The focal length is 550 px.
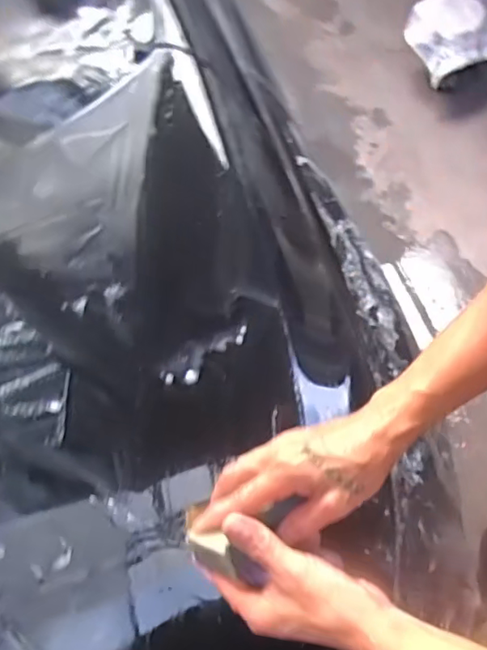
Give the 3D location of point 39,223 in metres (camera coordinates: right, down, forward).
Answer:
(-0.195, -0.087, 0.649)

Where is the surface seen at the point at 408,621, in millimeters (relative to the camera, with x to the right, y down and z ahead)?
(116, 211, 343)

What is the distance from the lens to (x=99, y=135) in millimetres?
689

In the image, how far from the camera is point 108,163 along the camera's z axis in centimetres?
67.1

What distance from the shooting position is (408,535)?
55.7 centimetres

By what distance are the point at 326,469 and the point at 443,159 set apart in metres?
1.55

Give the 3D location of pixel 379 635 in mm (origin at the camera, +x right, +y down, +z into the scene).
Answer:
(94, 215, 335)

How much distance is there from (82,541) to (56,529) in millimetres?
25

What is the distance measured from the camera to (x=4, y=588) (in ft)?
1.66

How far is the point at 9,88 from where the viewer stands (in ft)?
2.33

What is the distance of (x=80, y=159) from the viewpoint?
2.200ft

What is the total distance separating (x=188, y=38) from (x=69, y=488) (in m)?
0.54

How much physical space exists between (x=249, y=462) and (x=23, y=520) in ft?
0.77

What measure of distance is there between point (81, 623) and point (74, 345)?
26.3 centimetres

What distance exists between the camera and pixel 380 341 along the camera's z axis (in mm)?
679

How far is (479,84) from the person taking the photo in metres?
1.84

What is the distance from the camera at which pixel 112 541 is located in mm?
522

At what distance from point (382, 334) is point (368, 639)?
414 mm

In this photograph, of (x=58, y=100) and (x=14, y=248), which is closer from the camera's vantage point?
(x=14, y=248)
